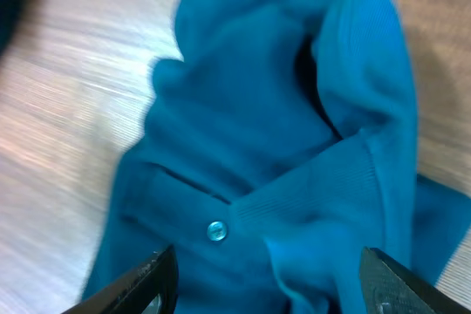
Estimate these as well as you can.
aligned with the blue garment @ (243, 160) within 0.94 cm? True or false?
False.
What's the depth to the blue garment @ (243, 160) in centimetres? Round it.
17 cm.
